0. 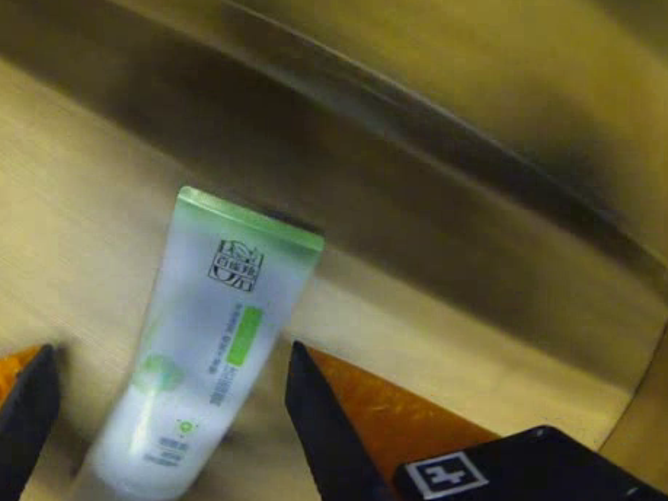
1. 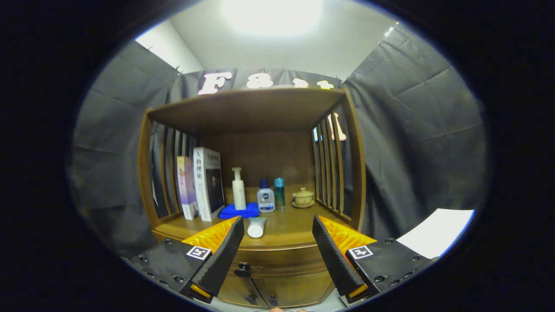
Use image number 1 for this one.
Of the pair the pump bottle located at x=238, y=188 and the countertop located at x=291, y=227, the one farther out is the pump bottle.
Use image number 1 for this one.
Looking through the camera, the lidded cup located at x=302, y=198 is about 505 mm away.
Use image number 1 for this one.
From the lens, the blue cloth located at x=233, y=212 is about 430 mm away.
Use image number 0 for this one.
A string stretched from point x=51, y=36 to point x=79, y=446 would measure 202 mm.
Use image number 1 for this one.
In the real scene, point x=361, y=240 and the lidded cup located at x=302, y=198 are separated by 435 mm, point to point.
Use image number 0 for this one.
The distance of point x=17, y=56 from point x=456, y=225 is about 210 mm.
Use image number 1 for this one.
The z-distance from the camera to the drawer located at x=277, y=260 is 236 mm.
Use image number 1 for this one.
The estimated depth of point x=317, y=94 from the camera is 304 mm.
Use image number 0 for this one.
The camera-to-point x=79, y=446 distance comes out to 152 mm.
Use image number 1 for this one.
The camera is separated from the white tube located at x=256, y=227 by 304 mm.
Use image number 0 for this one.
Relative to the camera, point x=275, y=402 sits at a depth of 174 mm.
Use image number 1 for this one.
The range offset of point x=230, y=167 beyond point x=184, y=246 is 539 mm.
